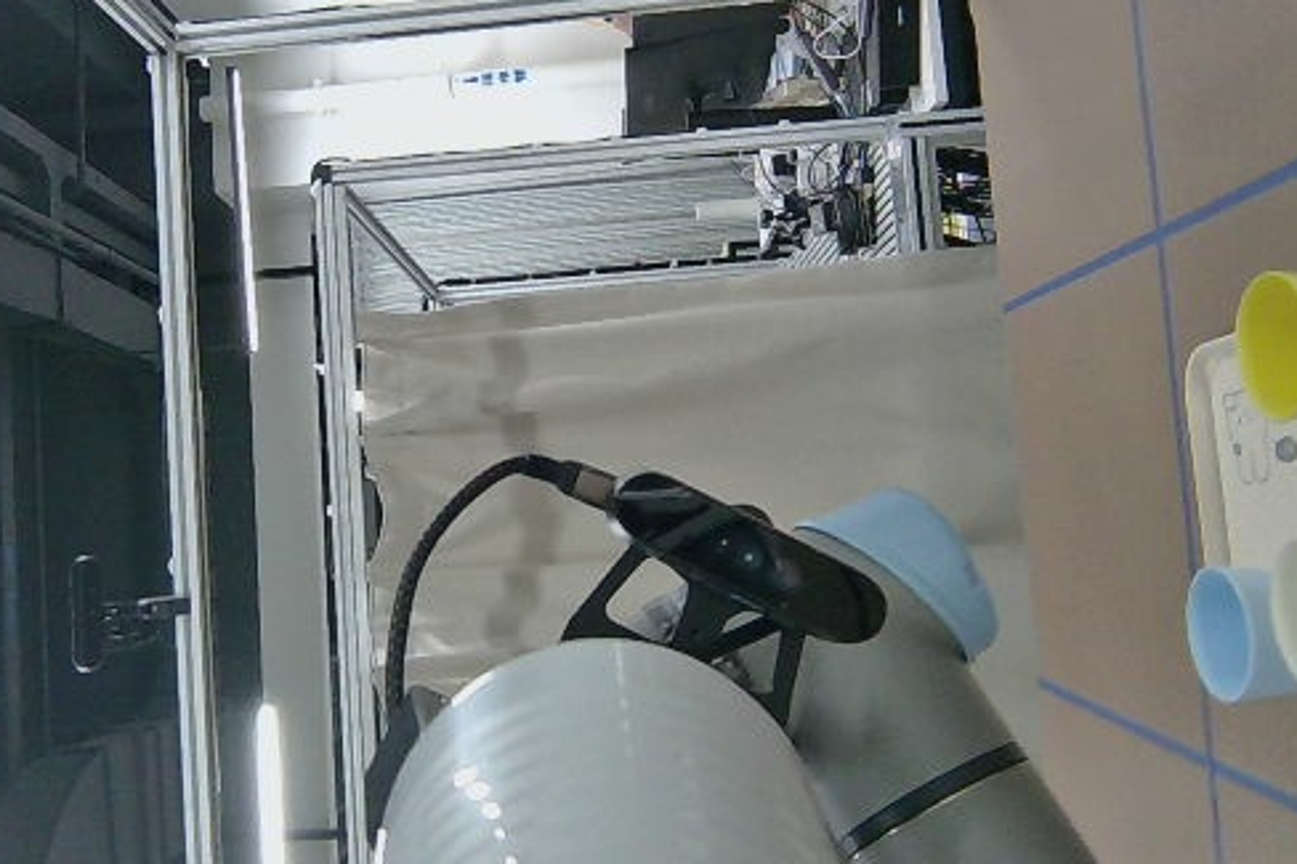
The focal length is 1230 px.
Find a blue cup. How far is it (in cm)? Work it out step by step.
Pixel: (1229, 610)
Edge pixels: (1217, 567), (1254, 698)
Apparent size = √((1254 − 1217)² + (698 − 567)²) = 136 px
Actual size ≈ 7.5 cm
Depth = focal length × actual size / apparent size = 1230 × 7.5 / 136 = 67.8 cm
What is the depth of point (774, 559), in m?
0.385
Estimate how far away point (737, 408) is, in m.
1.917
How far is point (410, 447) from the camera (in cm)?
198.4
